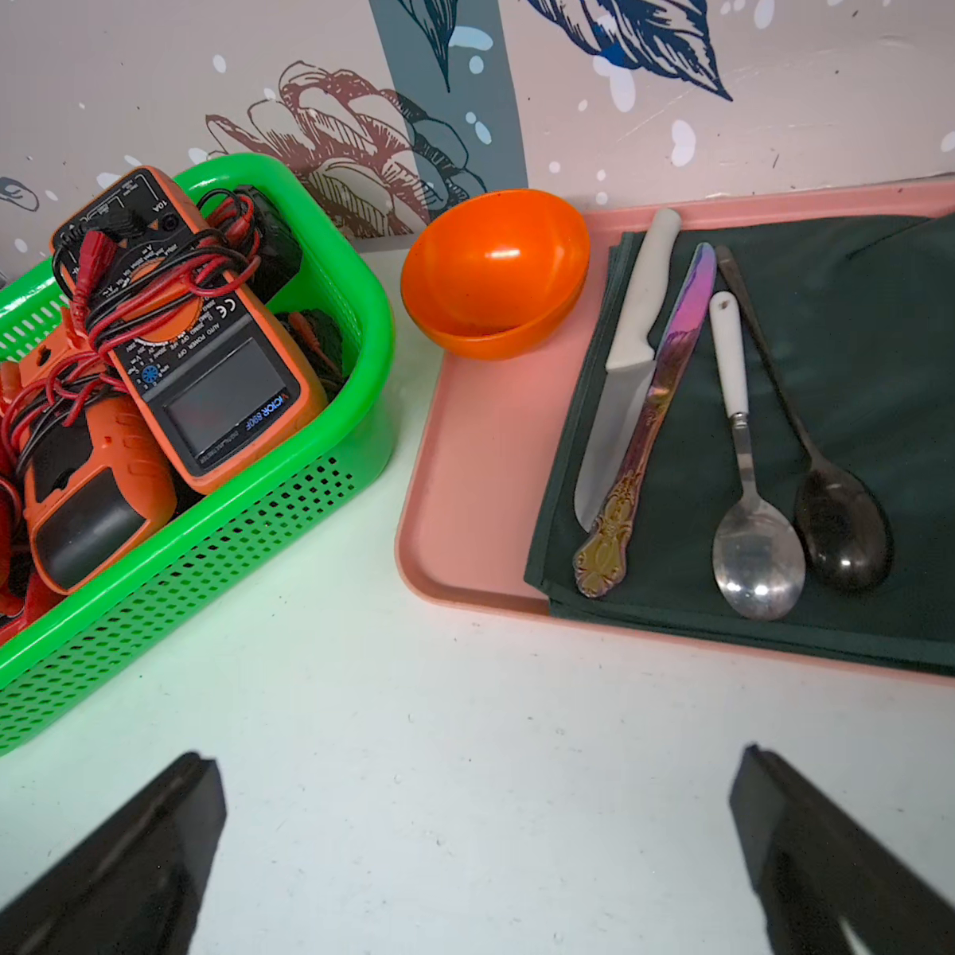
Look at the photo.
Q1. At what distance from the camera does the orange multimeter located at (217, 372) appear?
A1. about 27.3 centimetres

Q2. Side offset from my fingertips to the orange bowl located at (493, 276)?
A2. 1.1 centimetres to the right

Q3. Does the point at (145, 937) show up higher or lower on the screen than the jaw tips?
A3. lower

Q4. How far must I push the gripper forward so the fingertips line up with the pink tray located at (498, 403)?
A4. about 25.4 centimetres

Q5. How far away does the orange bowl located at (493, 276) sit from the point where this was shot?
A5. about 34.8 centimetres

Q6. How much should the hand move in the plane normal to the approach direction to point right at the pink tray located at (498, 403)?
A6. 1.4 centimetres to the right, 2.5 centimetres down

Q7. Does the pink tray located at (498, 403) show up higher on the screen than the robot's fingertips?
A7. yes

